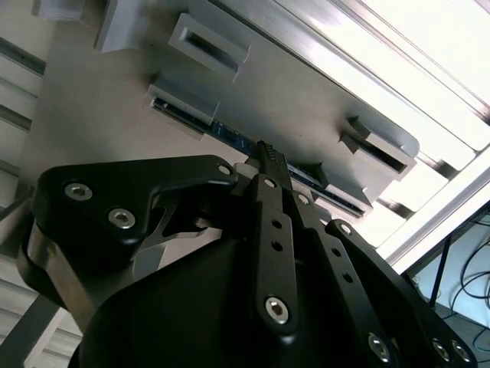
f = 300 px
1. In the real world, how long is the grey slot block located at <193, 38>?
Estimated 0.034 m.
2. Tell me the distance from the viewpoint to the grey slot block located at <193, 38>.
It's about 0.143 m away.
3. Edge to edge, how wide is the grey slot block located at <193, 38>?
It's about 0.015 m across.
